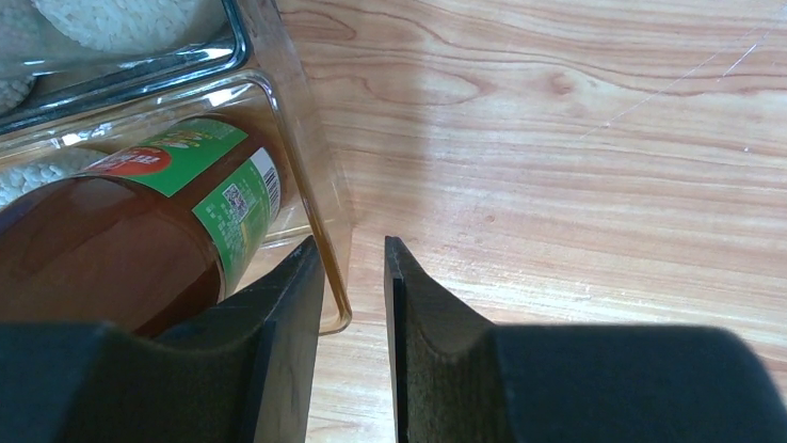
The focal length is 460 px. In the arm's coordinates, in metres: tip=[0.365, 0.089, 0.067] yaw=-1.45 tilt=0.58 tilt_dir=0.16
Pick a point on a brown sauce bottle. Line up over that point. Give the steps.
Brown sauce bottle: pixel (98, 251)
Going straight down, the gripper lands at: (361, 202)
Error right in the image ≈ -0.051 m
Error up in the image ≈ 0.021 m (measured in the arm's xy plane; from this camera angle, the point appears below the landing spot)
Image right, in the arm's axes = (cos(yaw), sin(yaw)) = (cos(-1.45), sin(-1.45)) = (0.121, -0.993)
Image up, in the arm's axes = (-sin(yaw), cos(yaw)) = (0.993, 0.121)
Move = error right * image right + error up * image up = -0.051 * (0.121, -0.993) + 0.021 * (0.993, 0.121) = (0.015, 0.053) m
Target = tip + move = (0.365, 0.089) + (0.015, 0.053) = (0.380, 0.142) m
Length of the move = sqrt(0.015^2 + 0.053^2) = 0.055 m
Already lined up (within 0.02 m)? 0.055 >= 0.02, so no
